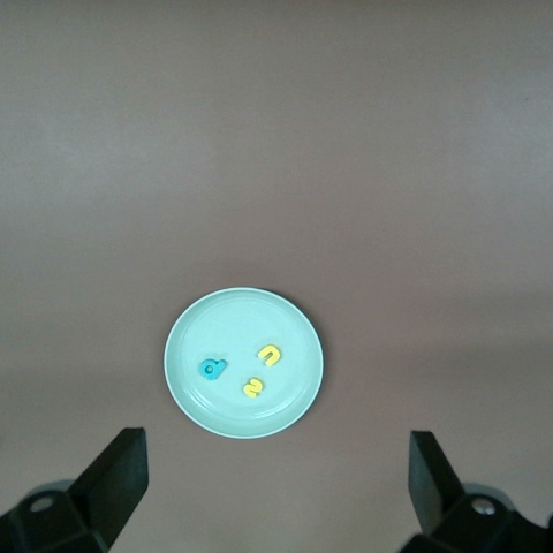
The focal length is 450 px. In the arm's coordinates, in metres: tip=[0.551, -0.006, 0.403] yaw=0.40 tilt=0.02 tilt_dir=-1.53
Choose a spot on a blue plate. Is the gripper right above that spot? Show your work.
Blue plate: pixel (241, 394)
Going straight down, the gripper lands at: (302, 283)
Offset right in the image ≈ -0.081 m
Offset up in the image ≈ -0.146 m
Image right, in the arm's axes = (cos(yaw), sin(yaw)) = (cos(0.40), sin(0.40)) = (0.921, 0.389)
Image up, in the arm's axes = (-sin(yaw), cos(yaw)) = (-0.389, 0.921)
Move = offset right × image right + offset up × image up = -0.081 × (0.921, 0.389) + (-0.146) × (-0.389, 0.921) = (-0.018, -0.166) m
Target = tip + move = (0.551, -0.006) + (-0.018, -0.166) = (0.533, -0.172) m
Length of the move = √((-0.018)² + (-0.166)²) = 0.167 m
Lined up (within 0.02 m)? 0.167 ≥ 0.02, so no
